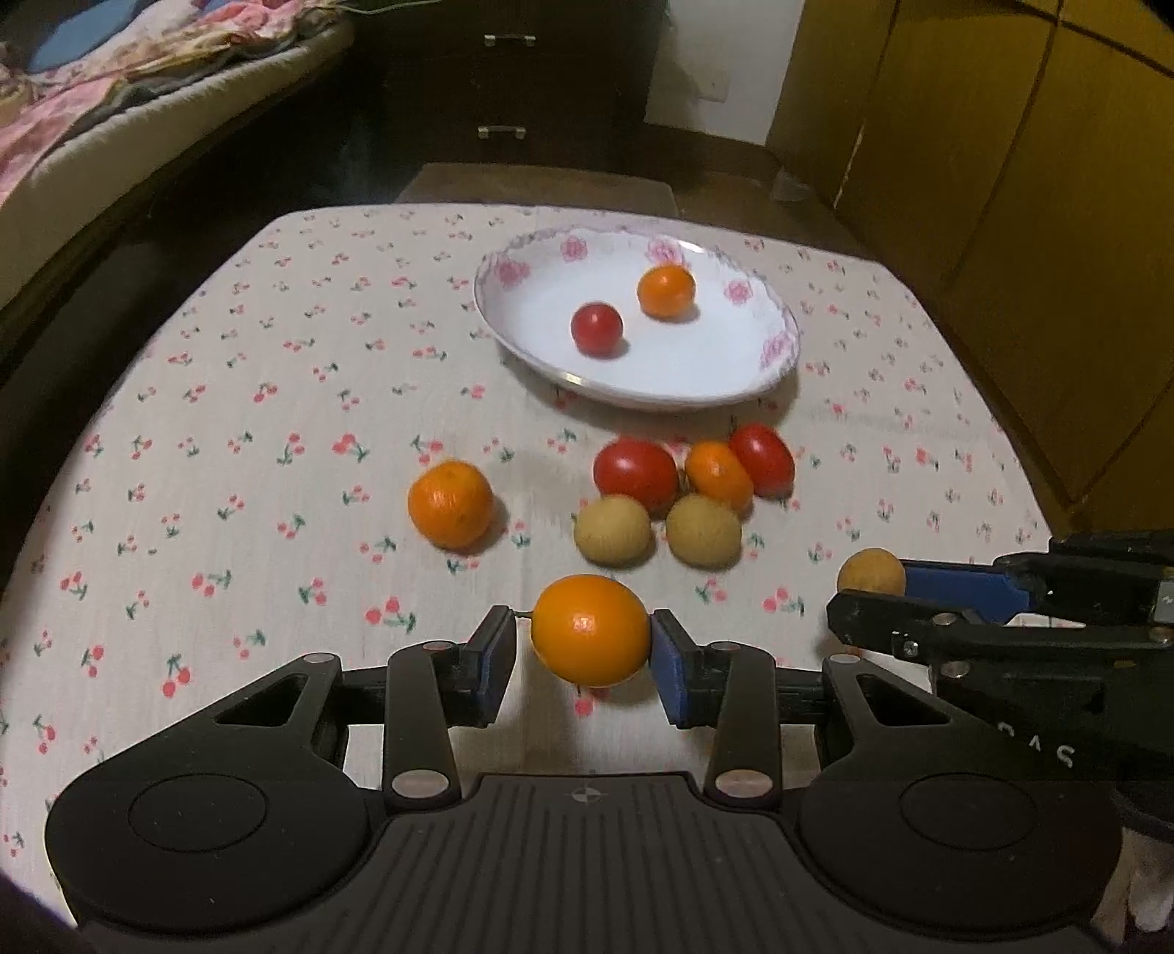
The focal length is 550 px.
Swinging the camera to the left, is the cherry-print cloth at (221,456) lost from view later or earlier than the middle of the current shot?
Later

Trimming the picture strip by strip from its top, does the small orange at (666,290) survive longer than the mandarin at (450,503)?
No

